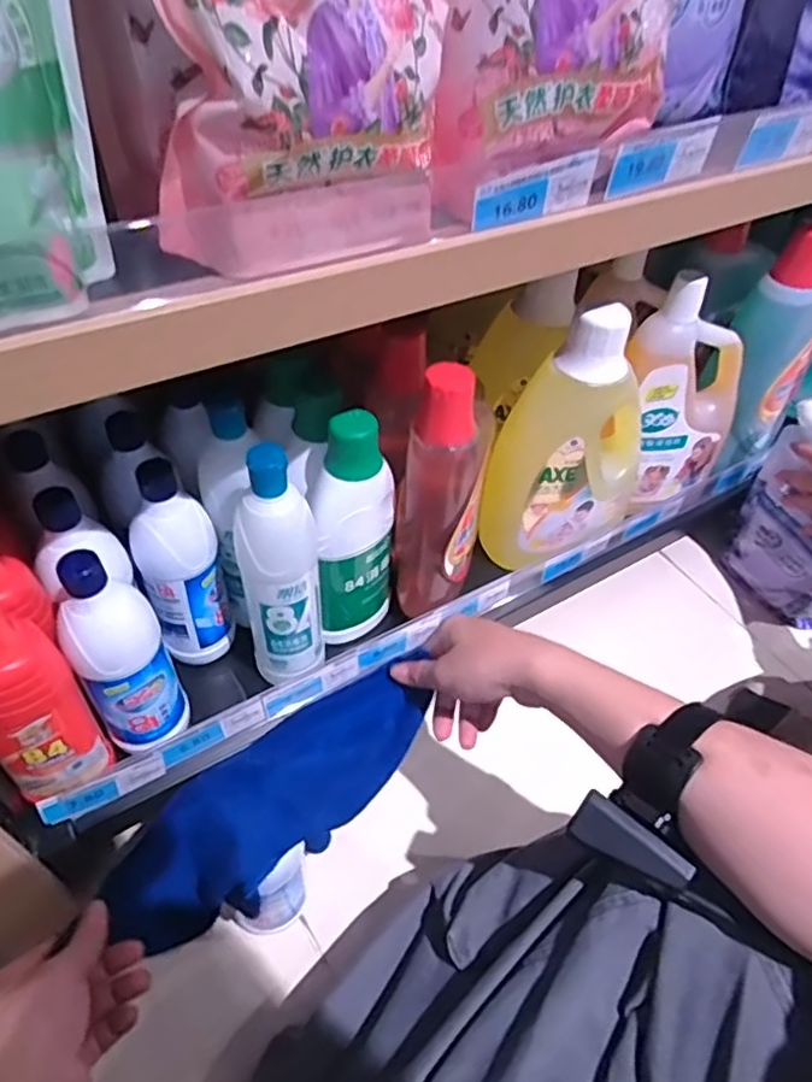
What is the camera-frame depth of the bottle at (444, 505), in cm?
60.0
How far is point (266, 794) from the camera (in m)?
0.431
